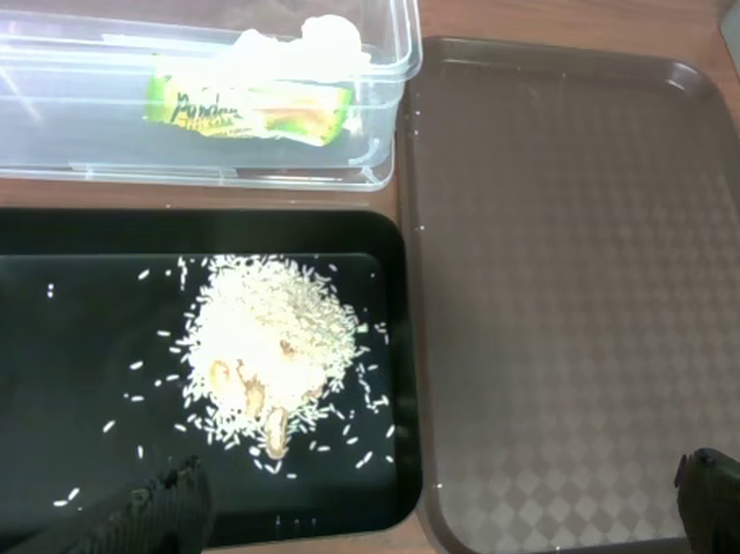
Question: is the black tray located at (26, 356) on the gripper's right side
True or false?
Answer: False.

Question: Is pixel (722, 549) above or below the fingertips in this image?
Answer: In the image, pixel (722, 549) is below the fingertips.

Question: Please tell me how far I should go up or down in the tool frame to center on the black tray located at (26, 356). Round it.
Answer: Move 4 inches down.

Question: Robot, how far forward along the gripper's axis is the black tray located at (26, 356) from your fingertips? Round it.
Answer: Around 7 inches to go.

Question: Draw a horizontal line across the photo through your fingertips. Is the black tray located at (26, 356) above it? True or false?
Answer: True.

